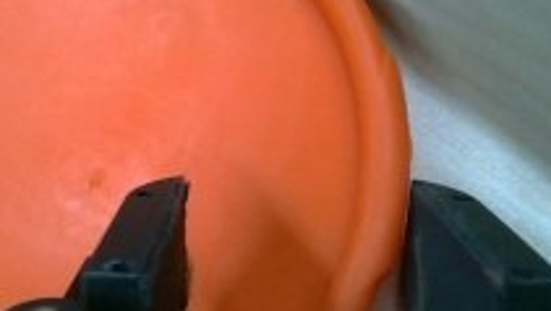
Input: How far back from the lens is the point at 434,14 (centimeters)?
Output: about 13.4 centimeters
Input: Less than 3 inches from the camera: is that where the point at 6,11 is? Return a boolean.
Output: false
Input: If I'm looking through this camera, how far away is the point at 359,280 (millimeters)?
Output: about 82 millimeters
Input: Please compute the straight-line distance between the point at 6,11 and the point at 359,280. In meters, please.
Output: about 0.119 meters
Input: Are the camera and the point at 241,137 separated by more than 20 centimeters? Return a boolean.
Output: false
